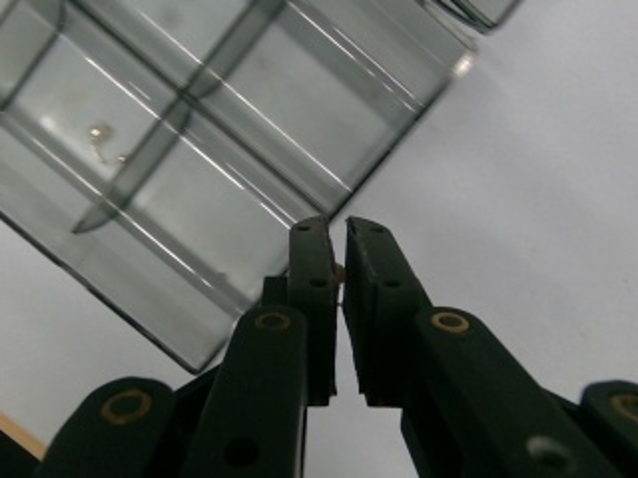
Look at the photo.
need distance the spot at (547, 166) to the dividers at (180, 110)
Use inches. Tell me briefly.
Between the spot at (547, 166) and the dividers at (180, 110), the distance is 5.5 in.

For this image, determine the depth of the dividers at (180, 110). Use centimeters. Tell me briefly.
Looking through the camera, the dividers at (180, 110) is about 15.9 cm away.

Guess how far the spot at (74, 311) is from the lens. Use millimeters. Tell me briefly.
Along the camera's viewing axis, the spot at (74, 311) is 169 mm out.

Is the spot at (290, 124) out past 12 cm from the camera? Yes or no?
Yes.

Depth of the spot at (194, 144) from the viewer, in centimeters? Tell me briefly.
The spot at (194, 144) appears at a camera distance of 16.1 cm.

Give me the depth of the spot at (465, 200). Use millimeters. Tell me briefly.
The depth of the spot at (465, 200) is 166 mm.

